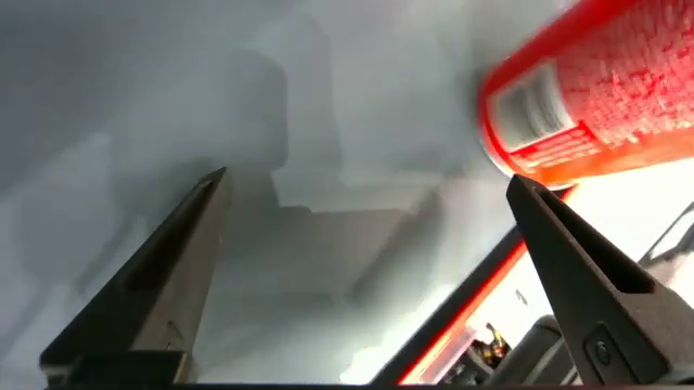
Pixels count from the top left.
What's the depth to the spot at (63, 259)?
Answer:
5.1 inches
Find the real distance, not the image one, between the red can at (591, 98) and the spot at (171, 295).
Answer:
5.3 inches
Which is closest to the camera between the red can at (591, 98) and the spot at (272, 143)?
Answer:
the red can at (591, 98)
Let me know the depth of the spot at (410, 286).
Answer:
6.1 inches
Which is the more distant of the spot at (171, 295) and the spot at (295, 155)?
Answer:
the spot at (295, 155)
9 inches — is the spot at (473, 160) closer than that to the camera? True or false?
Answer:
true
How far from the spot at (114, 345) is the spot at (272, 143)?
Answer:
3.9 inches
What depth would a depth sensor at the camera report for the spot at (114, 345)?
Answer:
2.6 inches
